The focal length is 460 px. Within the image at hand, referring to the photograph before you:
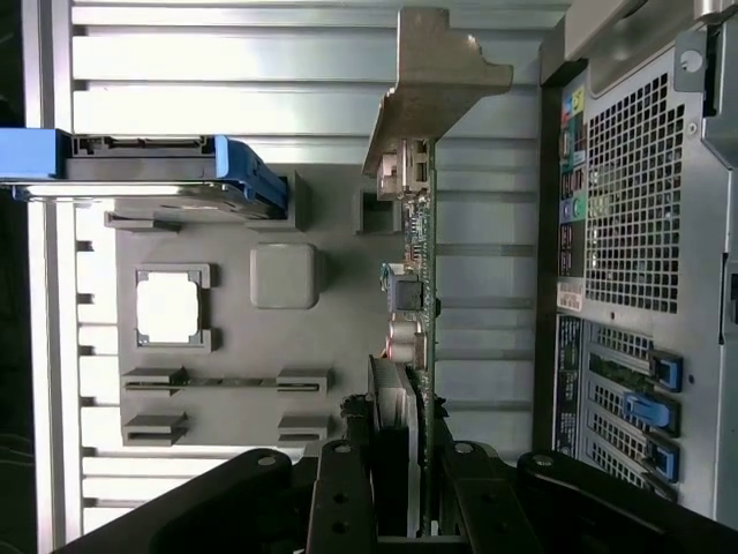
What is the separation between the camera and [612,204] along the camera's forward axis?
0.253 m

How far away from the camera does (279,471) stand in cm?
9.7

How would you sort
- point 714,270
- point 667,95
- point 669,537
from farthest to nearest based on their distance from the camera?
point 667,95 > point 714,270 > point 669,537

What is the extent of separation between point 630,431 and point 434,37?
25.8cm

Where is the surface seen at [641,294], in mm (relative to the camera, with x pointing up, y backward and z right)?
(-6, -228, 139)

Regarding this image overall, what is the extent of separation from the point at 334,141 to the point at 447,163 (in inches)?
3.36

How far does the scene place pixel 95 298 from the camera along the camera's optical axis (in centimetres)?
34.7

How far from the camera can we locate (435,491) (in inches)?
4.68

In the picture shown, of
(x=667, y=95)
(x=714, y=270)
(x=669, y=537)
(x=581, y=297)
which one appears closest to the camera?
(x=669, y=537)

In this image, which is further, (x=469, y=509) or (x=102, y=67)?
(x=102, y=67)

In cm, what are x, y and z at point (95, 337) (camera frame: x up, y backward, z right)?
(-4.2, -34.8, -21.1)

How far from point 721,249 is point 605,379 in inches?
5.67

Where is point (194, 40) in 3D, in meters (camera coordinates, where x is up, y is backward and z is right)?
(0.180, -0.336, -0.129)

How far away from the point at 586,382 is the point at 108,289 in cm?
36.2

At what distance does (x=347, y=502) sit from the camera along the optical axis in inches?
3.31

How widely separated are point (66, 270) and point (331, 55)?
0.258 metres

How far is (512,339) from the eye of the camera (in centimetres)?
34.2

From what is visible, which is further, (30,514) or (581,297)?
(30,514)

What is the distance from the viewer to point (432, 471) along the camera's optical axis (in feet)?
0.386

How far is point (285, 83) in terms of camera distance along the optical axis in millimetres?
336

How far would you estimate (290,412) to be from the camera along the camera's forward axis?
340 millimetres

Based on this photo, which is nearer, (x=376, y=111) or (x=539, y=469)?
(x=539, y=469)

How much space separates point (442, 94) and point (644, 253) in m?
0.182
